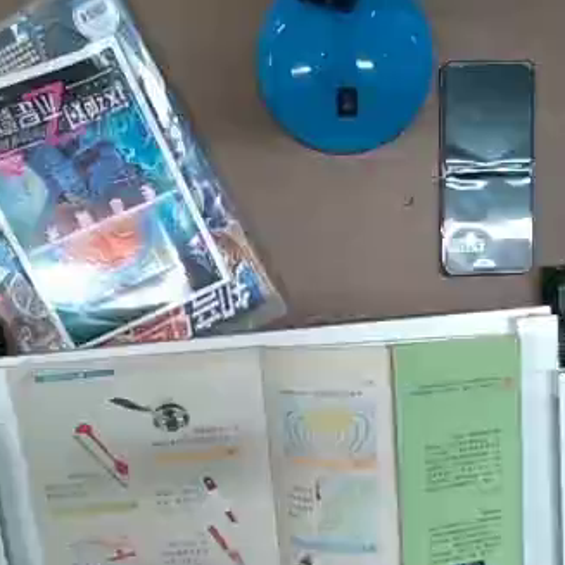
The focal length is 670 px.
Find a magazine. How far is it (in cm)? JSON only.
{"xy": [80, 165], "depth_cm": 51.7}
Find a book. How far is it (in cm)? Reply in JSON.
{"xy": [287, 491], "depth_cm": 44.7}
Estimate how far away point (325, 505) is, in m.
0.432
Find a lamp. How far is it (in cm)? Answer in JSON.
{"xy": [344, 50], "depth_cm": 52.2}
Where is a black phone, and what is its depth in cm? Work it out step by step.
Location: (484, 165)
Endpoints: (487, 61), (487, 275)
Size in the image = 275 − 61 = 214 px
Actual size ≈ 16.8 cm
Depth = focal length × actual size / size in the image = 670 × 16.8 / 214 = 52.6 cm
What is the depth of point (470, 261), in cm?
55.3
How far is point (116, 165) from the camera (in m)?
0.524
